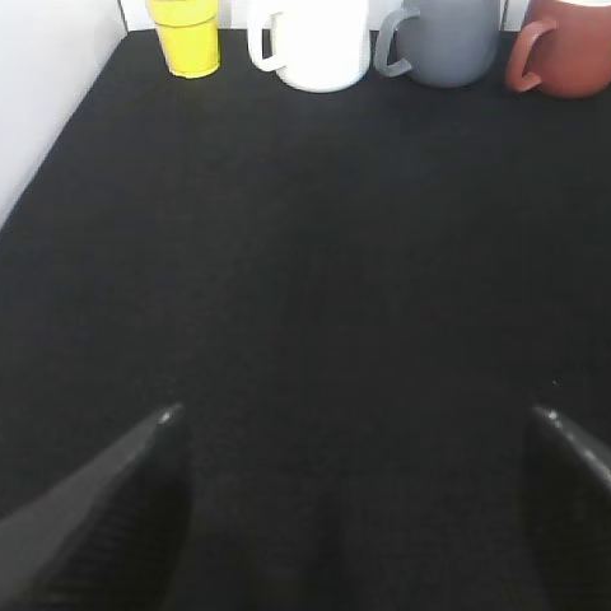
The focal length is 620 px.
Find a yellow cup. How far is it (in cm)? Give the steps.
Location: (187, 22)
Endpoints: (161, 39), (217, 37)
Span in the image = sqrt((217 - 161)^2 + (39 - 37)^2) = 56 px
Actual span ≈ 4.8 cm
Depth = focal length * actual span / span in the image = 620 * 4.8 / 56 = 53.1 cm
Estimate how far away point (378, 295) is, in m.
0.38
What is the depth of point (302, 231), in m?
0.42
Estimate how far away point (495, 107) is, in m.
0.53
